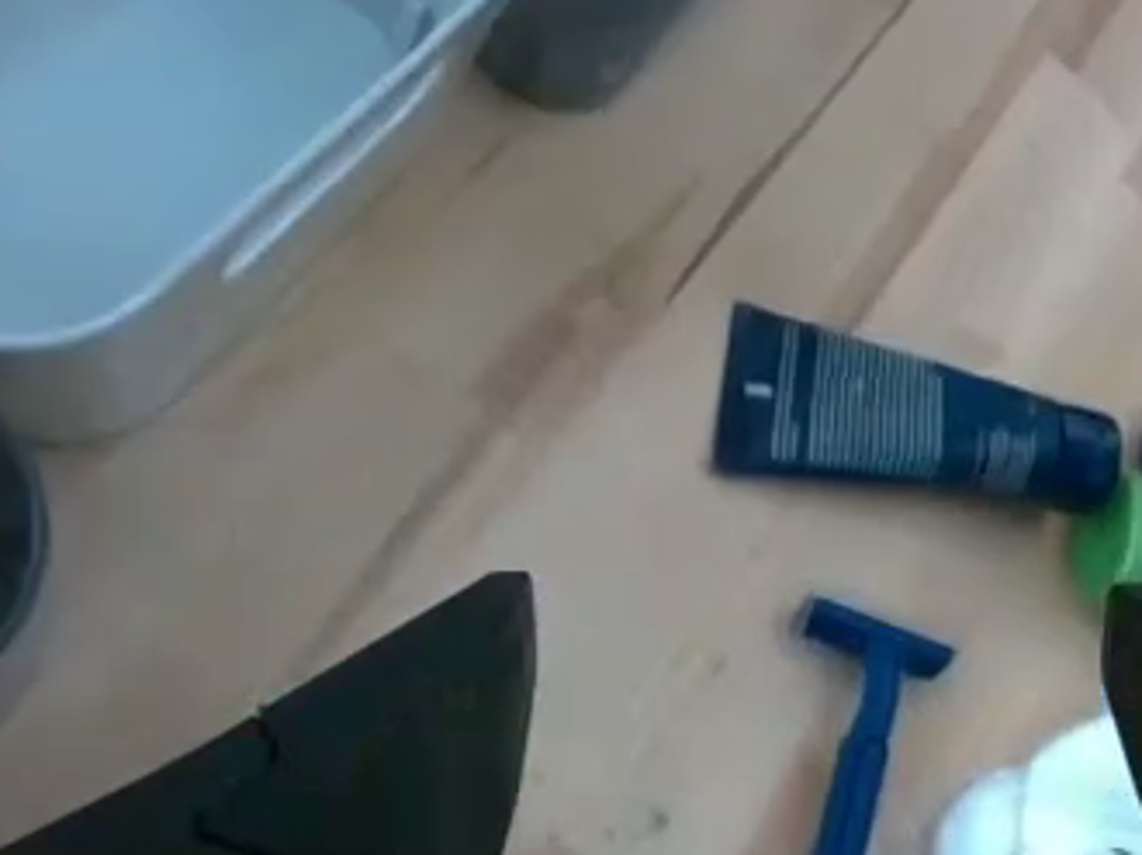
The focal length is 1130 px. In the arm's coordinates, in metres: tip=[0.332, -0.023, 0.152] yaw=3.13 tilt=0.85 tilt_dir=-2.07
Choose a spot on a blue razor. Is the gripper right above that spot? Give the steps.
Blue razor: at (842, 801)
Spot straight below the gripper: (450, 754)
Error right in the image ≈ 0.084 m
Error up in the image ≈ -0.008 m
Image right, in the arm's axes = (cos(yaw), sin(yaw)) = (cos(3.13), sin(3.13)) = (-1.000, 0.012)
Image up, in the arm's axes = (-sin(yaw), cos(yaw)) = (-0.012, -1.000)
Move = error right × image right + error up × image up = 0.084 × (-1.000, 0.012) + (-0.008) × (-0.012, -1.000) = (-0.084, 0.009) m
Goal = tip + move = (0.332, -0.023) + (-0.084, 0.009) = (0.248, -0.014) m
Distance to move = √((-0.084)² + 0.009²) = 0.084 m
Lined up (within 0.02 m)? 0.084 ≥ 0.02, so no
